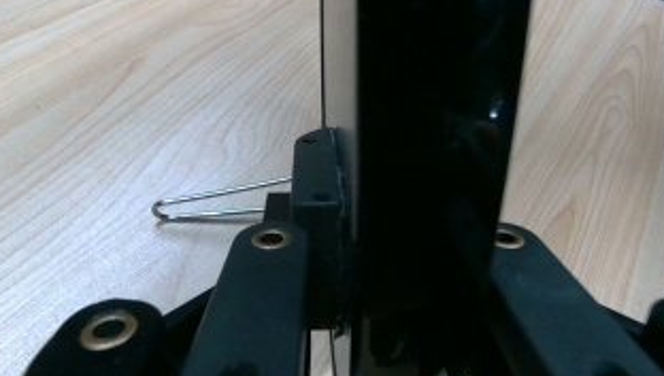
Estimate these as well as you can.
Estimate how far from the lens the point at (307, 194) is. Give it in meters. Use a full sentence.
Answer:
The distance between the lens and the point at (307, 194) is 0.088 m.
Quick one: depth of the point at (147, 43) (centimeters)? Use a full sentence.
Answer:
The point at (147, 43) is at a depth of 25.7 cm.
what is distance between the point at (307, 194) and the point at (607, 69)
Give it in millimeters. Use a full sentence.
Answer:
The 3D distance between the point at (307, 194) and the point at (607, 69) comes to 328 mm.
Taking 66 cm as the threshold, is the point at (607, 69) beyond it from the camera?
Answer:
Nope.
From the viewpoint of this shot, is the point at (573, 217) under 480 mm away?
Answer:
Yep.
